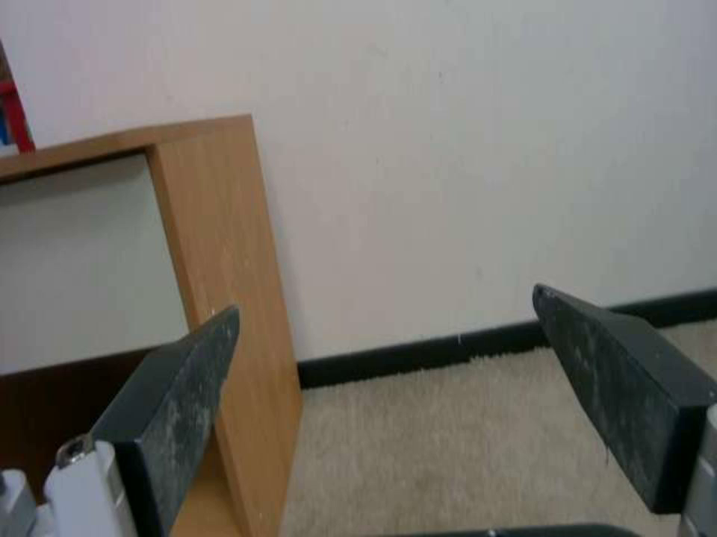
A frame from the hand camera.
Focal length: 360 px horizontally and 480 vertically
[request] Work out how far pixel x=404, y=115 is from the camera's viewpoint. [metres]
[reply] ~0.661 m
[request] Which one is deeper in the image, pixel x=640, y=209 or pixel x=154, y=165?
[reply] pixel x=640, y=209
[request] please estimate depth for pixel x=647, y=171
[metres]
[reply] ~0.684 m
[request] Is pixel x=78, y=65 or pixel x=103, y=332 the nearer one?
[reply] pixel x=103, y=332
